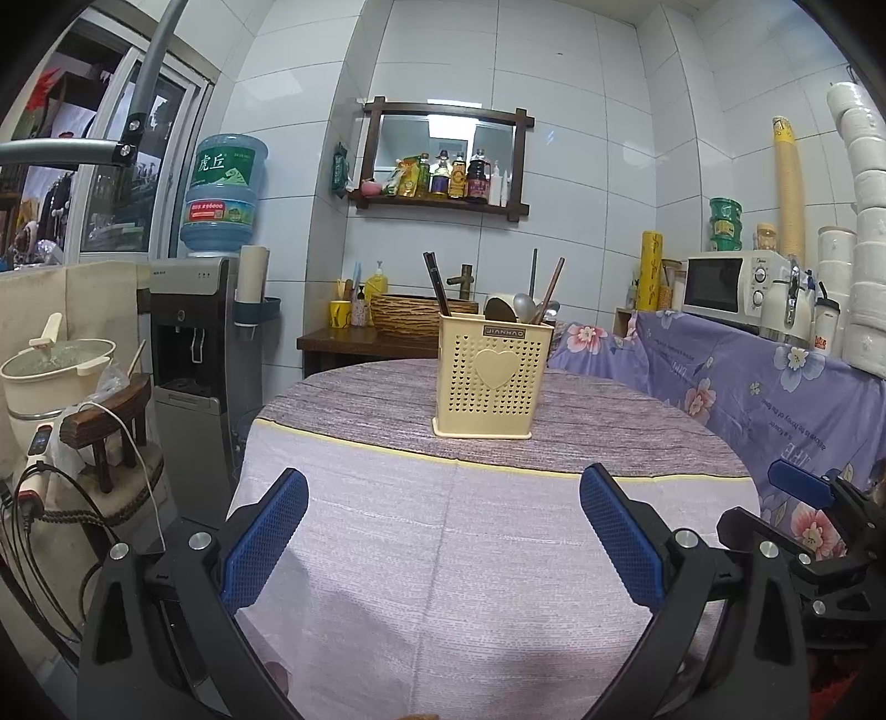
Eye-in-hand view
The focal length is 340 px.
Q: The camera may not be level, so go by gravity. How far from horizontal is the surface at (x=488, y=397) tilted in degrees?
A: 88
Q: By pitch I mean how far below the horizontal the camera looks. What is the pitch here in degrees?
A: 13
